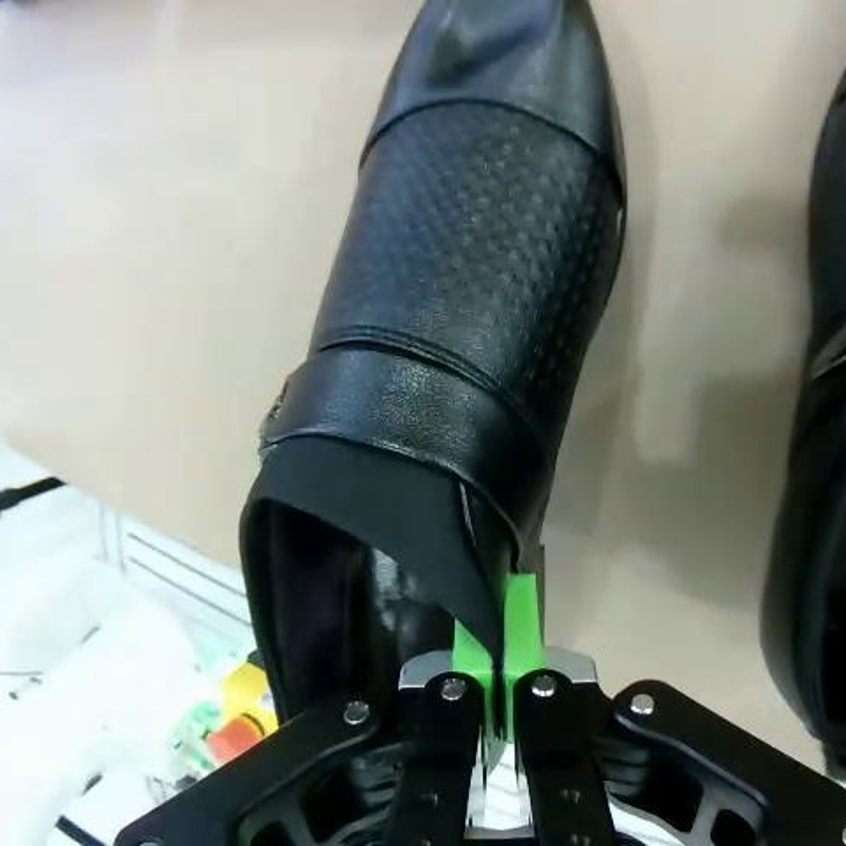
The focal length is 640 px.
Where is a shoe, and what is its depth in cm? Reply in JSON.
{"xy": [393, 512], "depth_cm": 11.8}
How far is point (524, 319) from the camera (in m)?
0.145
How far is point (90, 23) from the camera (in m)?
0.284
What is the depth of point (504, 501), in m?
0.128
